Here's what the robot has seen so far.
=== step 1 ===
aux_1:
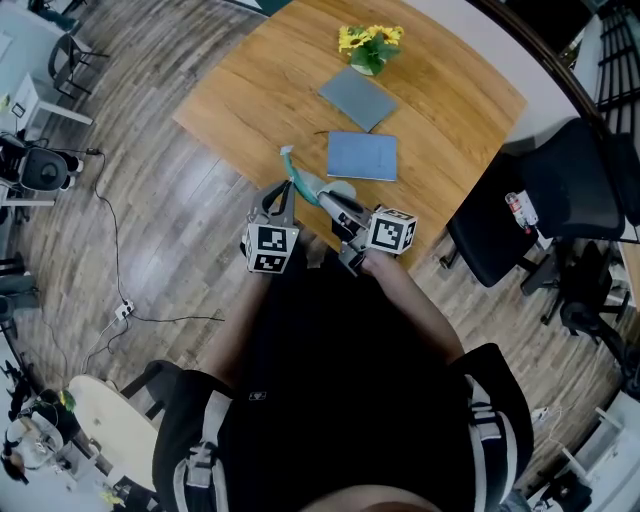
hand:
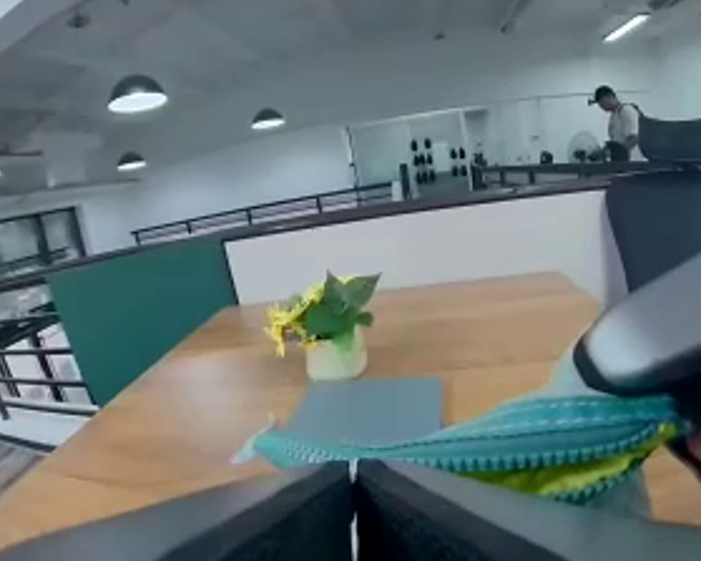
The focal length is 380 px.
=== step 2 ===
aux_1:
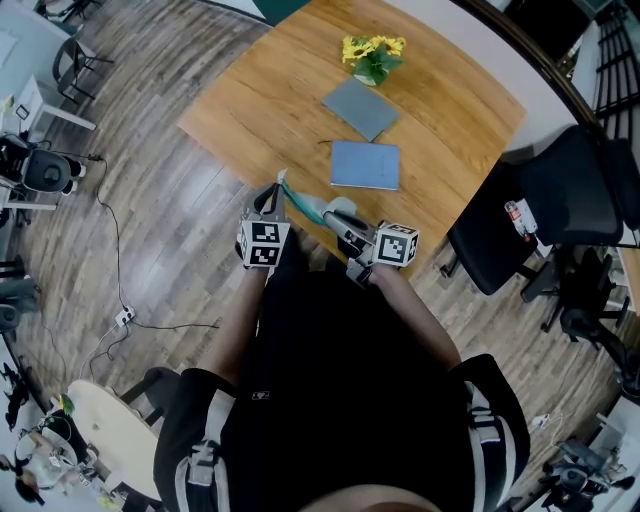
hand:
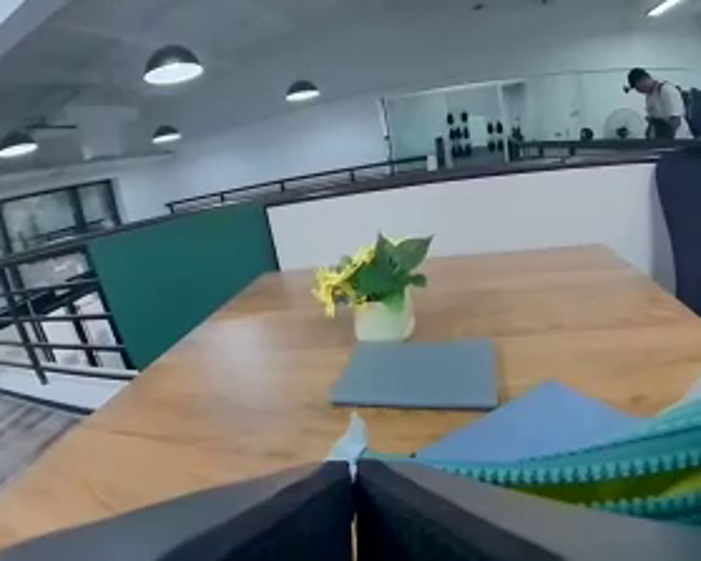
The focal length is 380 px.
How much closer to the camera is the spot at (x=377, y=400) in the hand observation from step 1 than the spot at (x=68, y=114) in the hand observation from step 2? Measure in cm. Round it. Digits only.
375
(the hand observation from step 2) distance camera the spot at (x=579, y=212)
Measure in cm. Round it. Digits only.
91
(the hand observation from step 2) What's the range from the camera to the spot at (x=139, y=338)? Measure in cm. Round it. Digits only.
129
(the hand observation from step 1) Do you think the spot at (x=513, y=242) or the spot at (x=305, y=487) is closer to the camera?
spot at (x=305, y=487)
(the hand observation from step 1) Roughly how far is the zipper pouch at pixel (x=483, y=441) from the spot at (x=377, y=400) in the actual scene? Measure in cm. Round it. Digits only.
46
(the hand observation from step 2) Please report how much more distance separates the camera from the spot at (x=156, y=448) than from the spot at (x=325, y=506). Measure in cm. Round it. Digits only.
36
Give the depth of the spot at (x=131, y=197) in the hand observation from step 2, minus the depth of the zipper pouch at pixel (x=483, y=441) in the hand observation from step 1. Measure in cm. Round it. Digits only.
524
